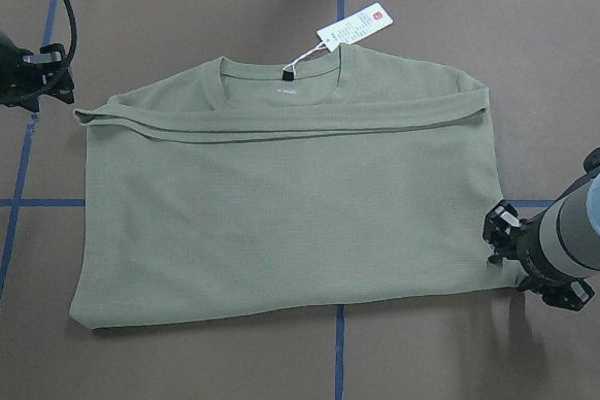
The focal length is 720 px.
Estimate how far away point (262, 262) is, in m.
0.858
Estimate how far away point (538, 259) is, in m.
0.668
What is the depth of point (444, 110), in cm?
93.0
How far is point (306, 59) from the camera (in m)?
0.974
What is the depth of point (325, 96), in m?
0.943
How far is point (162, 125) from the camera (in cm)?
92.1
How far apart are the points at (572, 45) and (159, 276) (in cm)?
63.1
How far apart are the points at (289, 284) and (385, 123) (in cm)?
25.7
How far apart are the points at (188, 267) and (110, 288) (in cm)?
9.0
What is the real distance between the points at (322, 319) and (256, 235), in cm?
12.9
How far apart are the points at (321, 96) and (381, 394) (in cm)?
39.9
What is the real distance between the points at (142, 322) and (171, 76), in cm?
34.6
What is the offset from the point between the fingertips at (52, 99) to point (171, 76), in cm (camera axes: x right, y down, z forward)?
9.7, -6.9, 14.7
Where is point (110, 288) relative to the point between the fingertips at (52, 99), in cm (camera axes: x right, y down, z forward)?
6.0, 21.3, 1.8
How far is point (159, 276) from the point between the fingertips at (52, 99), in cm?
23.1
